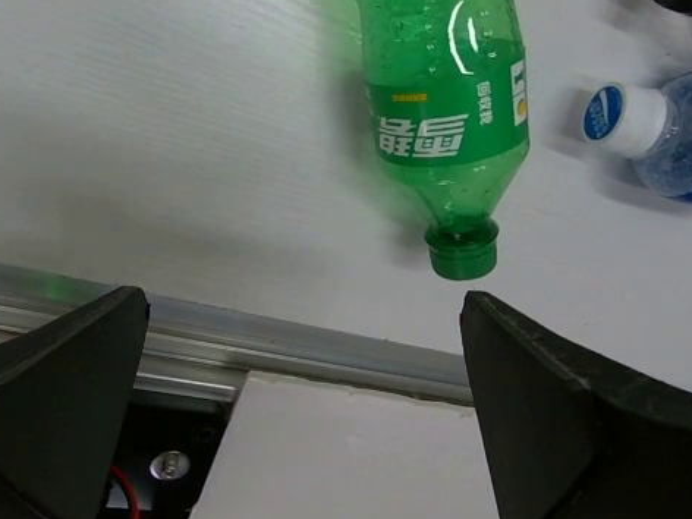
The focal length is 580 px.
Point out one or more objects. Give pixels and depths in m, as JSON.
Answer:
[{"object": "metal rail", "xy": [305, 342], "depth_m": 0.301}, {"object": "green bottle", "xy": [443, 72], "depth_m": 0.194}]

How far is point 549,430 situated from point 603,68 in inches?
9.18

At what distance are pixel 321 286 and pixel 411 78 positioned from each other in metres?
0.120

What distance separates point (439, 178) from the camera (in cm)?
21.5

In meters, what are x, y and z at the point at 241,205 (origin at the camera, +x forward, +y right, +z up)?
(0.254, -0.047, 0.024)

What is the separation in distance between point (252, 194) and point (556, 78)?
152mm

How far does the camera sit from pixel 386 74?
0.666 feet

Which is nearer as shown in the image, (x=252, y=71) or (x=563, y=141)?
(x=252, y=71)

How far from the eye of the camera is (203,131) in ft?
0.769

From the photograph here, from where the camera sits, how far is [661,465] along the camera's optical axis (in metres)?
0.064

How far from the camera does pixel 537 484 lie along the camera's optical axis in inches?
3.96

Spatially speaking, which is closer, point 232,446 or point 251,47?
point 251,47

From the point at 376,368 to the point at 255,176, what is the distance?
0.133 metres

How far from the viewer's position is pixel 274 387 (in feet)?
0.983

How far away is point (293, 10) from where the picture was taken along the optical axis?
223 millimetres

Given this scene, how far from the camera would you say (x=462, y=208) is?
232 millimetres

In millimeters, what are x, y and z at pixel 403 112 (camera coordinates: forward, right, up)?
(205, 21, 53)

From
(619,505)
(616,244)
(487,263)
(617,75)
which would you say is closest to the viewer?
(619,505)
